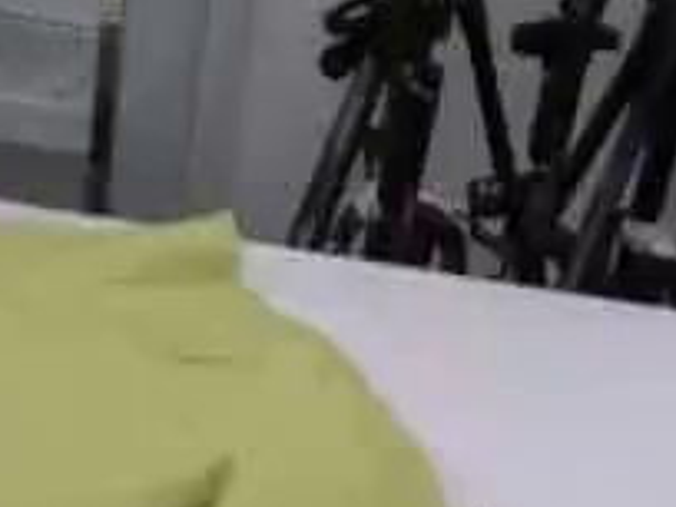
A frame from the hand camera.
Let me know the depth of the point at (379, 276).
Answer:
around 50.7 centimeters
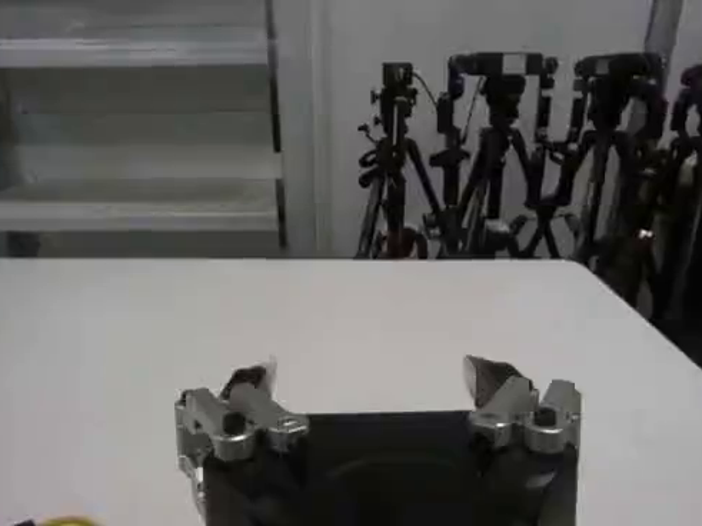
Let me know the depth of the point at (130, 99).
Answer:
around 139.2 centimeters
